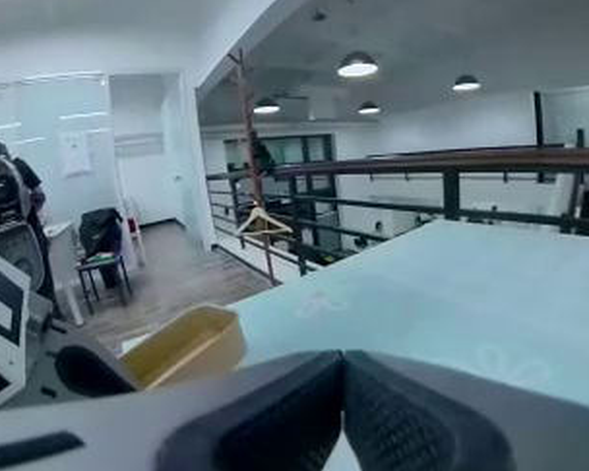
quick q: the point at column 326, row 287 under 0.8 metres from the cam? yes
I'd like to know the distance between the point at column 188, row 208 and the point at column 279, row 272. 2.21 metres
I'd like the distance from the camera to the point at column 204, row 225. 3.89 metres
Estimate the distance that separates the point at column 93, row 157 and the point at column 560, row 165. 4.00 metres
